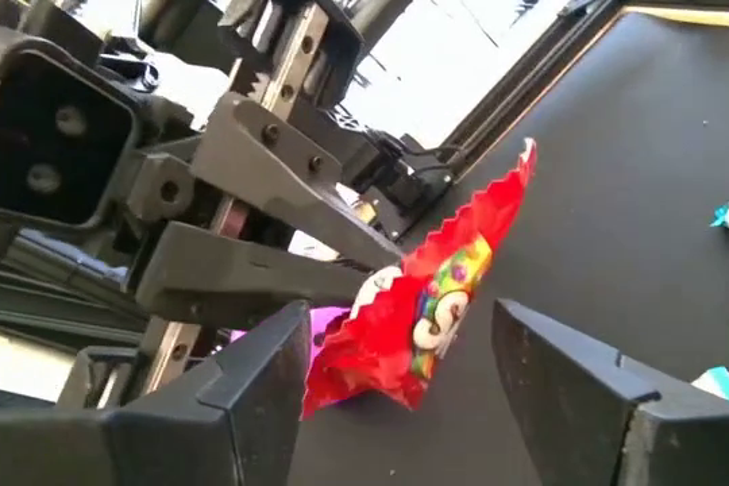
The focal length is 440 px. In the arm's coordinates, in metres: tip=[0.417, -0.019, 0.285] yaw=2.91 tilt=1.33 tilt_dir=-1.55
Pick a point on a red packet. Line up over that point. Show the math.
Red packet: pixel (380, 355)
Going straight down, the gripper lands at: (408, 316)
Offset right in the image: about -0.008 m
Offset up in the image: about -0.010 m
Image right, in the arm's axes = (cos(yaw), sin(yaw)) = (cos(2.91), sin(2.91)) = (-0.973, 0.230)
Image up, in the arm's axes = (-sin(yaw), cos(yaw)) = (-0.230, -0.973)
Move = offset right * image right + offset up * image up = -0.008 * (-0.973, 0.230) + (-0.010) * (-0.230, -0.973) = (0.010, 0.008) m
New position = tip + move = (0.417, -0.019) + (0.010, 0.008) = (0.427, -0.011) m
Length of the move = sqrt(0.010^2 + 0.008^2) = 0.013 m
Lined up to begin with (within 0.02 m)? 0.013 < 0.02, so yes
